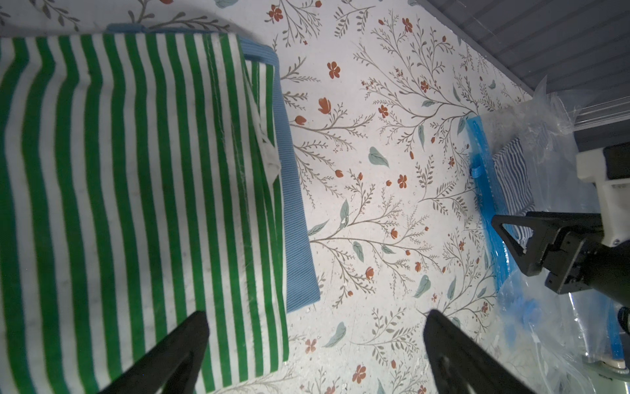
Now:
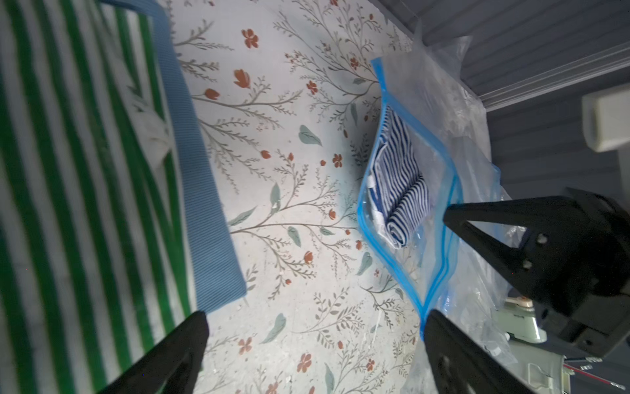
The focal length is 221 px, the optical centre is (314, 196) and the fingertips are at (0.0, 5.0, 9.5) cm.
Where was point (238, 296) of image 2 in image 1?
[314, 300]
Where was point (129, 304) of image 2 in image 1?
[245, 295]
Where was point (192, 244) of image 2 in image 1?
[286, 250]
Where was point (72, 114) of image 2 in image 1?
[225, 146]
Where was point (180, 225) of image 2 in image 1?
[281, 234]
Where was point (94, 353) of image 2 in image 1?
[221, 329]
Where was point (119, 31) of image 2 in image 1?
[252, 79]
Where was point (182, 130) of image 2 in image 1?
[283, 154]
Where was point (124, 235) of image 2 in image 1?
[246, 239]
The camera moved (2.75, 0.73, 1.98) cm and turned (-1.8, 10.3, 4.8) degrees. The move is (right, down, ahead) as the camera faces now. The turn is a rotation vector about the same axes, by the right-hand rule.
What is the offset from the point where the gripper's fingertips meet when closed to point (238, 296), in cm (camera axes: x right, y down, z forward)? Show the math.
Match in image 1: (314, 300)
Lens distortion: small
Without the rotation = (314, 300) rotated by (1.8, -10.3, -4.8) degrees = (283, 294)
Parallax in x = 283 − 238 = 45 px
Pixels from centre = 283 − 314 = -31 px
Depth = (focal length × move right − pixels from centre × move ahead) ÷ parallax = (221 × 2.75 − (-31) × 1.98) ÷ 45 = (607.75 − (-61.38)) ÷ 45 = 669.13 ÷ 45 = 14.9 cm
Right of the camera ≈ -5.1 cm
Down from the camera ≈ 6.3 cm
Offset = (right, down, depth) − fingertips = (-5.1, 6.3, 14.9) − (0.0, 5.0, 9.5) = (-5.1, 1.3, 5.4) cm
Would the fingertips close on that exact spot? no
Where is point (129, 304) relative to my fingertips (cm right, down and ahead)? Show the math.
Match in image 1: (245, 295)
Lens distortion: small
Without the rotation = (245, 295) rotated by (1.8, -10.3, -4.8) degrees = (209, 301)
Parallax in x = 209 − 129 = 80 px
Pixels from centre = 209 − 314 = -105 px
Depth = (focal length × move right − pixels from centre × move ahead) ÷ parallax = (221 × 2.75 − (-105) × 1.98) ÷ 80 = (607.75 − (-207.9)) ÷ 80 = 815.65 ÷ 80 = 10.2 cm
Right of the camera ≈ -8.6 cm
Down from the camera ≈ 4.6 cm
Offset = (right, down, depth) − fingertips = (-8.6, 4.6, 10.2) − (0.0, 5.0, 9.5) = (-8.6, -0.4, 0.7) cm
Would the fingertips close on that exact spot? no
